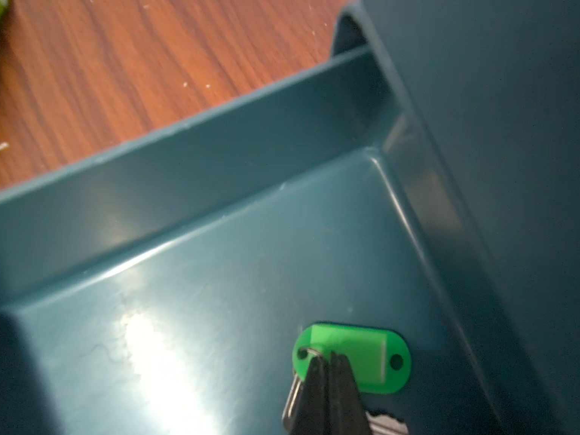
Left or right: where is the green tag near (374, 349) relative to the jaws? right
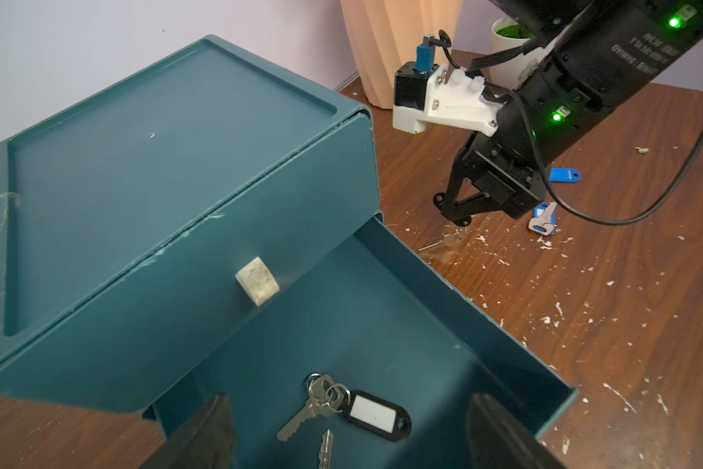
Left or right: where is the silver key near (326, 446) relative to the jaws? left
